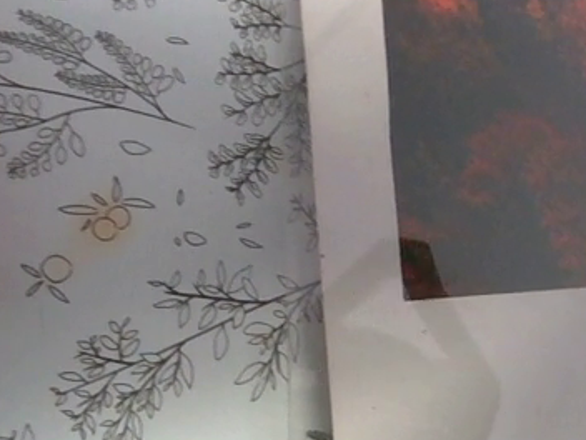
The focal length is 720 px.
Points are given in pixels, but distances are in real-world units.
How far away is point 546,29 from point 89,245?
0.16m

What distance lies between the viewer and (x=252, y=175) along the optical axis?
0.17 m

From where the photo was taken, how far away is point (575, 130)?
22.7cm

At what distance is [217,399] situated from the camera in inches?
6.31

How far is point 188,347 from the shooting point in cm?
15.8

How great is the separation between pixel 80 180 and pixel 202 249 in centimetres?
3.0

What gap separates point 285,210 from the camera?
175 mm

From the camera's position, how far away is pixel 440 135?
7.76 inches

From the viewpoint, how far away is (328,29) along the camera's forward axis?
7.24 inches

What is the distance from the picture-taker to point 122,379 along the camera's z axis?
0.493 ft

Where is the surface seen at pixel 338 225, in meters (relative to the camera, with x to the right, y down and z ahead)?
(0.011, 0.001, 0.179)

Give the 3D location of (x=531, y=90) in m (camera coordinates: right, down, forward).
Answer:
(0.073, -0.040, 0.219)

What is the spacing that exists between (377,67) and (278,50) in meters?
0.03

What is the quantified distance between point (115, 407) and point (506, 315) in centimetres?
11.1

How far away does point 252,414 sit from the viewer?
16.4 centimetres

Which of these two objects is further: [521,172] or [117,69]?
[521,172]

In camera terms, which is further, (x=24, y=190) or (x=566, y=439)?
(x=566, y=439)

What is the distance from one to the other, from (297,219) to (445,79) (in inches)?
2.45

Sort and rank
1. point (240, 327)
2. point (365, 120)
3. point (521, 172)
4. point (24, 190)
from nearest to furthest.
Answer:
point (24, 190), point (240, 327), point (365, 120), point (521, 172)

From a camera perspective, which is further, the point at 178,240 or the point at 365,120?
the point at 365,120

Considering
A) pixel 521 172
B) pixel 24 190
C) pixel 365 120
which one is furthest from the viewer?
pixel 521 172

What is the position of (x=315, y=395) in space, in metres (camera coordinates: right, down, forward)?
(0.006, 0.042, 0.173)
